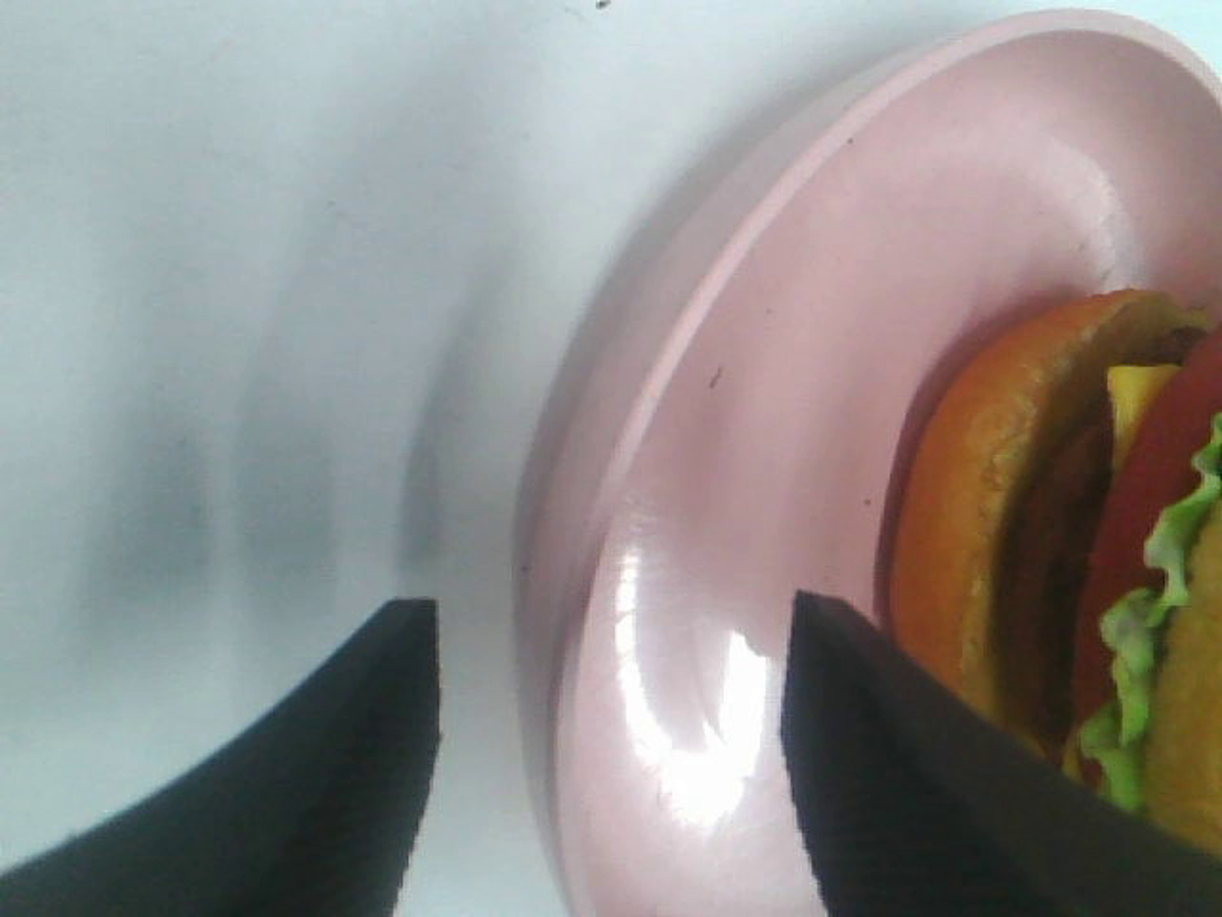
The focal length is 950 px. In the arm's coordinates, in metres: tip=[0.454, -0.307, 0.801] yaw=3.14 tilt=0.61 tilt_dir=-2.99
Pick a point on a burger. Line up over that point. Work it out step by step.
Burger: at (1058, 545)
Spot straight below the gripper: (459, 556)
Error right in the picture: about 0.088 m
Error up in the picture: about -0.002 m
Picture right, in the arm's axes = (cos(yaw), sin(yaw)) = (cos(3.14), sin(3.14)) = (-1.000, 0.002)
Picture up, in the arm's axes = (-sin(yaw), cos(yaw)) = (-0.002, -1.000)
Move = error right * picture right + error up * picture up = 0.088 * (-1.000, 0.002) + (-0.002) * (-0.002, -1.000) = (-0.088, 0.002) m
Target = tip + move = (0.454, -0.307) + (-0.088, 0.002) = (0.366, -0.305) m
Distance to move = sqrt((-0.088)^2 + 0.002^2) = 0.088 m
Lined up before moving (within 0.02 m)? 0.088 >= 0.02, so no
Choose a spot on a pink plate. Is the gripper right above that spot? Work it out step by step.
Pink plate: at (1012, 170)
Spot straight below the gripper: (459, 556)
Error right in the picture: about 0.121 m
Error up in the picture: about 0.059 m
Picture right, in the arm's axes = (cos(yaw), sin(yaw)) = (cos(3.14), sin(3.14)) = (-1.000, 0.002)
Picture up, in the arm's axes = (-sin(yaw), cos(yaw)) = (-0.002, -1.000)
Move = error right * picture right + error up * picture up = 0.121 * (-1.000, 0.002) + 0.059 * (-0.002, -1.000) = (-0.121, -0.059) m
Target = tip + move = (0.454, -0.307) + (-0.121, -0.059) = (0.333, -0.366) m
Distance to move = sqrt((-0.121)^2 + (-0.059)^2) = 0.135 m
Lined up (within 0.02 m)? 0.135 >= 0.02, so no
